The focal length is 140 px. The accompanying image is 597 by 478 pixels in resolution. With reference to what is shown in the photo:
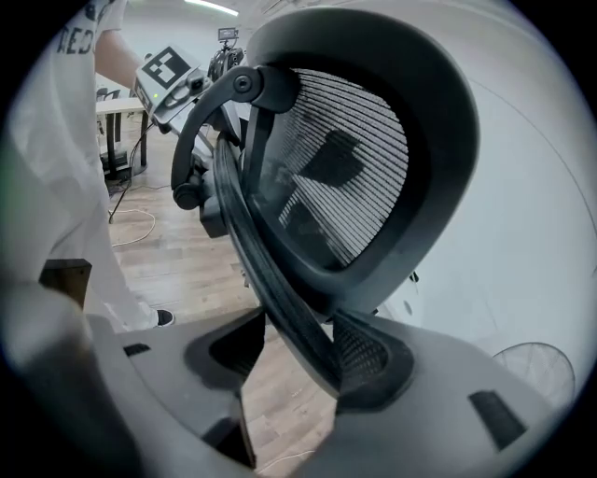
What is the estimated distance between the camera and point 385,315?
0.425 m

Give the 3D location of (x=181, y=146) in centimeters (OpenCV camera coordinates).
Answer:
(-18.3, -14.1, 15.5)

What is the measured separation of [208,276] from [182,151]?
36.97 inches

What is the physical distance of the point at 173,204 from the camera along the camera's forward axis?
102.8 centimetres

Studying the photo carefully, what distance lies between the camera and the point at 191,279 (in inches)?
30.59

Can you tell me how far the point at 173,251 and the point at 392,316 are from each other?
4.264 ft

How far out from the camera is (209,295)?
792 mm

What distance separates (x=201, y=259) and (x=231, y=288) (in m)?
0.316

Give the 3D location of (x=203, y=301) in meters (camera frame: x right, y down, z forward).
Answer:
(-0.614, 0.409, 0.748)

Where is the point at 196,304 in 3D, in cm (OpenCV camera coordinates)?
(-64.3, 42.1, 70.4)

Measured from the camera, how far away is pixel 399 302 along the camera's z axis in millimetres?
450

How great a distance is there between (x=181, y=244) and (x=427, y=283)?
176.6 centimetres

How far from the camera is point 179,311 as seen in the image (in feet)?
2.023

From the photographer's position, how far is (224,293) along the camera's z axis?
0.867 meters

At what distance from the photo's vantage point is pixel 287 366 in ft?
2.745

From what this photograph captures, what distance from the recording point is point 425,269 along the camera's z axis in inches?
28.61
